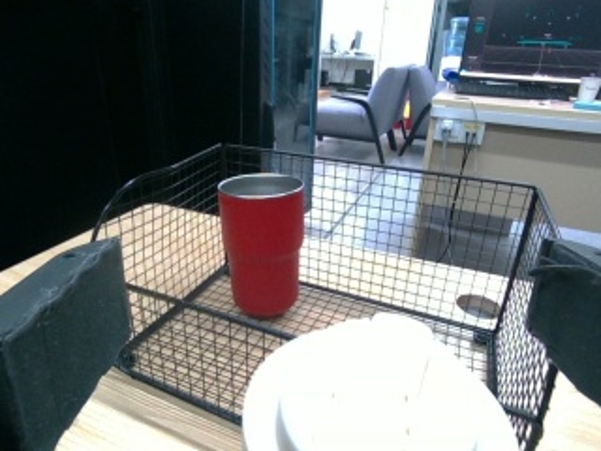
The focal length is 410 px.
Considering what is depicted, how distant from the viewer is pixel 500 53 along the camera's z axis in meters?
1.739

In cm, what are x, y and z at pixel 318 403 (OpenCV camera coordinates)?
(0.5, 5.3, 12.2)

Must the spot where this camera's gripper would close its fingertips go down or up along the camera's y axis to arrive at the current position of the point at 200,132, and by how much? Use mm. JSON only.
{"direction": "up", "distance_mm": 362}

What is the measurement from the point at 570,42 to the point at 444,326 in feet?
5.710

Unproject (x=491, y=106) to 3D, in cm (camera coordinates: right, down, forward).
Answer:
(68.6, -43.0, 147.7)

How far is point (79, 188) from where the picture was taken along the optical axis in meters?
1.361

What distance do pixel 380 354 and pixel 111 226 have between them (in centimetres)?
60.0

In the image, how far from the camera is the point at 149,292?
297 mm

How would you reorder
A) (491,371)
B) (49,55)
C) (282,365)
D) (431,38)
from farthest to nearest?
(431,38)
(49,55)
(491,371)
(282,365)

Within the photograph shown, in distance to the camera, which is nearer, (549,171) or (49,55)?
(49,55)

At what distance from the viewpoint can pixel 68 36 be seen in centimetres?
119.8

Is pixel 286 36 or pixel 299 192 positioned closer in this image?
pixel 299 192

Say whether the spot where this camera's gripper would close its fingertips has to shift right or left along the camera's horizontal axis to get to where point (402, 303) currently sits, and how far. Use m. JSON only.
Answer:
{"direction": "right", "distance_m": 0.111}

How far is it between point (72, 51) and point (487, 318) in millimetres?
1345

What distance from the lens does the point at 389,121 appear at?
3508mm

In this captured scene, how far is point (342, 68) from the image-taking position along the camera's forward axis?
16.736 feet

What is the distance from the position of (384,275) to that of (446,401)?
1.329ft

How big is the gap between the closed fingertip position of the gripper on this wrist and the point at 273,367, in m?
0.056

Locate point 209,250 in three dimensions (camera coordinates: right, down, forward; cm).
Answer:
(-13.0, 3.6, 57.9)

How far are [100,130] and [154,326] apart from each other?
46.90 inches

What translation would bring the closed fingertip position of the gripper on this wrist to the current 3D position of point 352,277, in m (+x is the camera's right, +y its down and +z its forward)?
(0.059, 0.059, 0.409)

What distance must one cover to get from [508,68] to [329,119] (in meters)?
1.815

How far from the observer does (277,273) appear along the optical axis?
1.320 feet

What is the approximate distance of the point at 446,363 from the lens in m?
0.138

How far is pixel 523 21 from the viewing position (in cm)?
167.5

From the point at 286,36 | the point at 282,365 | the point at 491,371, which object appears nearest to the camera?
the point at 282,365
